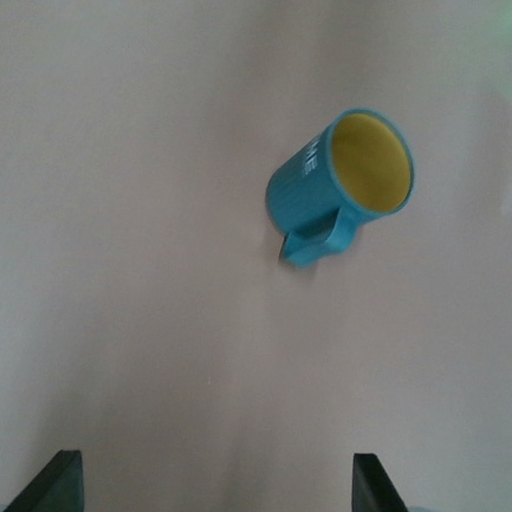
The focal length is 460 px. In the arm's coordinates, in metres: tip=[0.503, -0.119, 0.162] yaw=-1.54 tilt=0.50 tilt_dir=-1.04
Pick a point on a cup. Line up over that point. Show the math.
Cup: pixel (339, 189)
Where the gripper would land: (127, 411)
Gap right in the picture ~ 0.122 m
Gap up in the picture ~ 0.147 m
Picture right, in the arm's axes = (cos(yaw), sin(yaw)) = (cos(-1.54), sin(-1.54)) = (0.031, -1.000)
Picture up, in the arm's axes = (-sin(yaw), cos(yaw)) = (1.000, 0.031)
Move = gap right * picture right + gap up * picture up = 0.122 * (0.031, -1.000) + 0.147 * (1.000, 0.031) = (0.151, -0.117) m
New position = tip + move = (0.503, -0.119) + (0.151, -0.117) = (0.654, -0.236) m
Length of the move = sqrt(0.151**2 + (-0.117)**2) = 0.191 m
Lined up before moving (within 0.02 m)? 0.191 >= 0.02, so no
